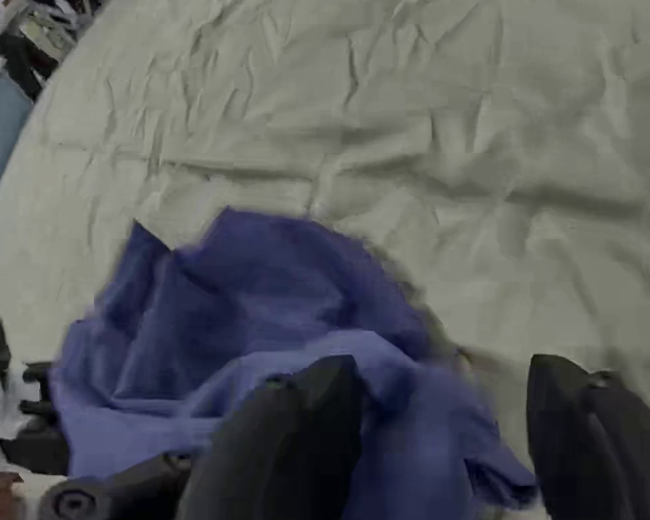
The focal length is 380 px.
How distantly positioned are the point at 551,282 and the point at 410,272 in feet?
0.224

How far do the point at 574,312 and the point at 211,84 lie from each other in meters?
0.340

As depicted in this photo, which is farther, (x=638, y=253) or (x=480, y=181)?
(x=480, y=181)

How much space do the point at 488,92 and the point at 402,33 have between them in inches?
3.46

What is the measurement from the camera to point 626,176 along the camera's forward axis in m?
0.138

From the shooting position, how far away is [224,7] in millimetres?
378

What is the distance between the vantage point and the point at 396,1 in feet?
0.809

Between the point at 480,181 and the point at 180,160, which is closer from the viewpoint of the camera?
the point at 480,181

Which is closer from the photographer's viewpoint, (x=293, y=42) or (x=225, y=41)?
(x=293, y=42)

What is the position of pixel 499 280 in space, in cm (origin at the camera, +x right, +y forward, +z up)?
(7.9, 16.2, -1.1)

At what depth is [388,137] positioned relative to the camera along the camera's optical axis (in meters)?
0.213

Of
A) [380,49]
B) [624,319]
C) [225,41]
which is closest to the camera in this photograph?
[624,319]

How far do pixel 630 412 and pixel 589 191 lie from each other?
12.7 cm

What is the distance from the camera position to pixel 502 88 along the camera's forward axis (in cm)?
18.4

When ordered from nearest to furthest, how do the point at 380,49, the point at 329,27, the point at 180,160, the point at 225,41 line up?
1. the point at 380,49
2. the point at 329,27
3. the point at 180,160
4. the point at 225,41

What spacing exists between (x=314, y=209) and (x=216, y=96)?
17.1 centimetres

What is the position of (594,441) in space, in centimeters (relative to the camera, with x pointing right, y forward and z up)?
(5.0, 5.9, -4.0)

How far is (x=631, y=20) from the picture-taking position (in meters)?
0.148

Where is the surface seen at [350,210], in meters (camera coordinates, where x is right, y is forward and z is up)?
(0.014, 0.213, 0.028)

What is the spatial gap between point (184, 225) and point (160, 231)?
1.20 inches

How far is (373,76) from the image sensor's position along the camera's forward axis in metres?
0.233

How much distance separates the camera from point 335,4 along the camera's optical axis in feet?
0.921

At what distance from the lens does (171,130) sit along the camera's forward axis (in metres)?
0.336
